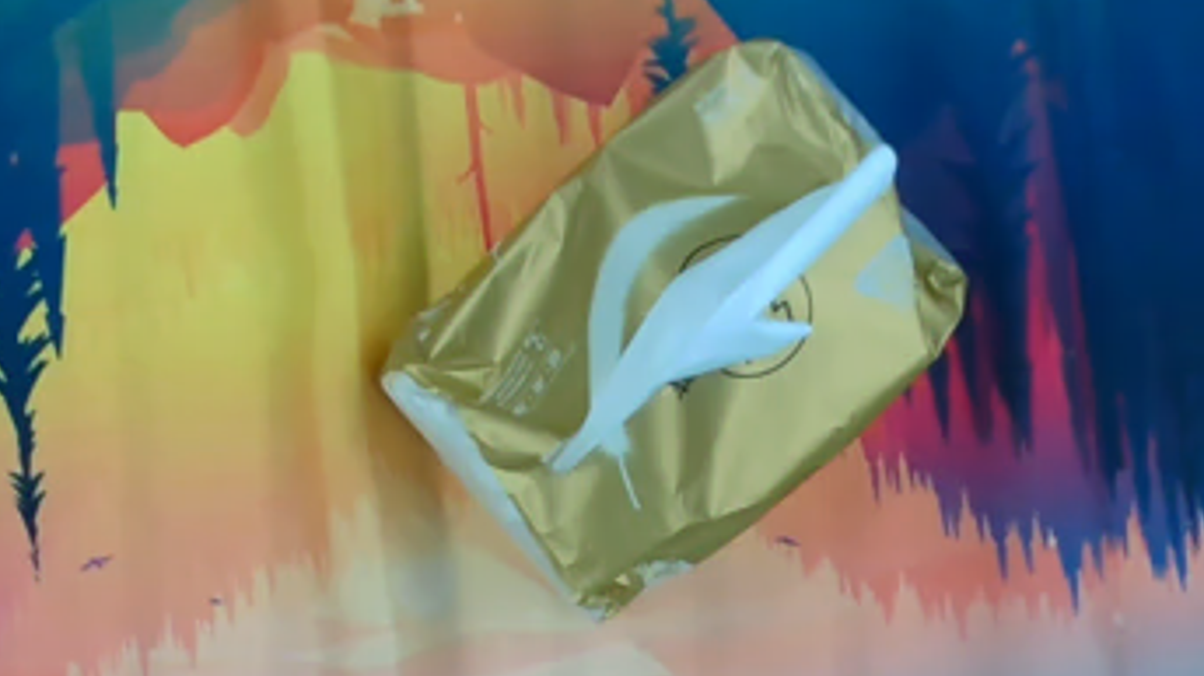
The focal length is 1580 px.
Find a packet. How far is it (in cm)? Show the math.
Location: (708, 309)
Endpoints: (488, 506), (888, 150)
Span in the image = sqrt((888 - 488)^2 + (506 - 150)^2) = 535 px
Real span ≈ 12.8 cm
Distance = focal length * real span / span in the image = 1580 * 12.8 / 535 = 37.8 cm
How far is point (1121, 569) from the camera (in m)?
0.442
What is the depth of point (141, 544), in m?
0.436
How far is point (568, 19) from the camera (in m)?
0.437
